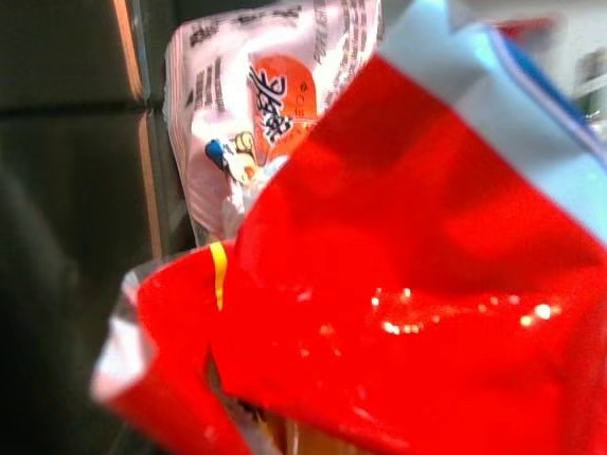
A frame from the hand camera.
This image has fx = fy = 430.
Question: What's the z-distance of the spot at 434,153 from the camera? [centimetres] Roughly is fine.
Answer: Somewhere near 7 cm.

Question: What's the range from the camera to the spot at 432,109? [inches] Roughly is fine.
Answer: Depth: 3 in.

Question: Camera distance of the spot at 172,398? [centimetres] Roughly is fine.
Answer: That's 6 cm.

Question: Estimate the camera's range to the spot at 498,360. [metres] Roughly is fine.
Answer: It's about 0.06 m away.

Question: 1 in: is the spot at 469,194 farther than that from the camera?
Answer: Yes.

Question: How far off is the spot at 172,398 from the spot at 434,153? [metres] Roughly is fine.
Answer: About 0.06 m, straight-line.

